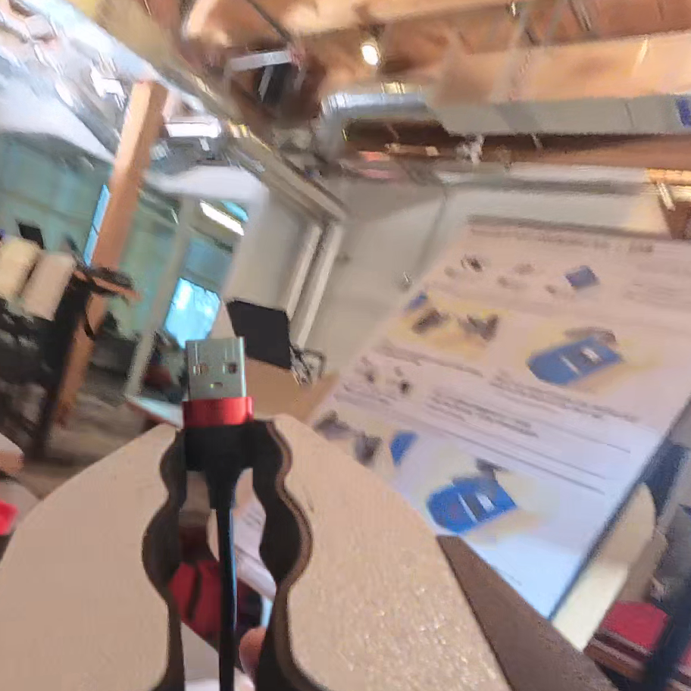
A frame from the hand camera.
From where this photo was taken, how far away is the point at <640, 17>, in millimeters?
Around 4109 millimeters

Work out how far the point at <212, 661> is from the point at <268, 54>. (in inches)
Around 171.8 inches

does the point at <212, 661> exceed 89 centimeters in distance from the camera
No

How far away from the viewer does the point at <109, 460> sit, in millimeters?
Around 104 millimeters

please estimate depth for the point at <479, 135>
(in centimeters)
Around 418.9 centimeters

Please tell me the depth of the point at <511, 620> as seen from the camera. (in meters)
Around 0.080 meters

